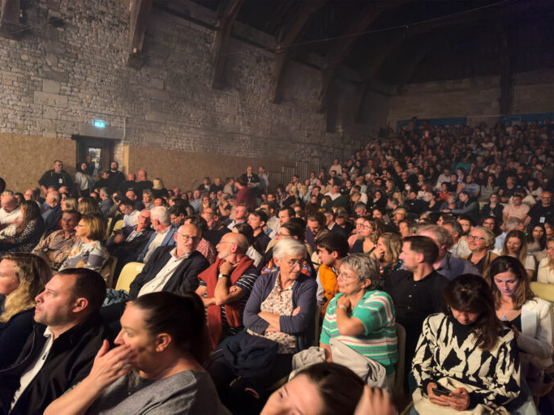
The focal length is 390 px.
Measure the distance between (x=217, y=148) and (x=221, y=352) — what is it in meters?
11.2

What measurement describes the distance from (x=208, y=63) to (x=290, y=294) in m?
11.6

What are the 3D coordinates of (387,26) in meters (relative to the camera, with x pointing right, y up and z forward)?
(4.35, 7.15, 15.33)

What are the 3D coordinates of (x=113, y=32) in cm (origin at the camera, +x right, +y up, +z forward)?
(-445, 475, 1053)

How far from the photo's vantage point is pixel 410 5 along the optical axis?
584 inches

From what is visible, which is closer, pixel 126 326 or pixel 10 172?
pixel 126 326

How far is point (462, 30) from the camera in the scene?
54.0 feet

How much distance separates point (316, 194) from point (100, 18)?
7.43 m

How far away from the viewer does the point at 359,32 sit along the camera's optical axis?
1374cm

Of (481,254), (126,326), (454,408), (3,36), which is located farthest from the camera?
(3,36)

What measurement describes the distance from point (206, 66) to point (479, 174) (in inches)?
351

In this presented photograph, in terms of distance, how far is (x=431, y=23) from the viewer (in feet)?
48.9

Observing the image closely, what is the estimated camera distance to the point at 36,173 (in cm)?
986

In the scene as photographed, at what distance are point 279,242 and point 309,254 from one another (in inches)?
52.7

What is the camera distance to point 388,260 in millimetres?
3714

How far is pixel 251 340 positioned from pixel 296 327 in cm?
31

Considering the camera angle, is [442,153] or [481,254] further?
[442,153]

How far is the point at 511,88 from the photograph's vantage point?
1639 cm

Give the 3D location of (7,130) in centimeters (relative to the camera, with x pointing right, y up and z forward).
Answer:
(-646, 184, 928)

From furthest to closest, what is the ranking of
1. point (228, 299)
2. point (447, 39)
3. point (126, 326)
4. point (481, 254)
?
point (447, 39) → point (481, 254) → point (228, 299) → point (126, 326)

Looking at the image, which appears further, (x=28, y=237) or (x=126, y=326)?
(x=28, y=237)

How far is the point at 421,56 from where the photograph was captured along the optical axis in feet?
59.0

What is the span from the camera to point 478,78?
17216 millimetres
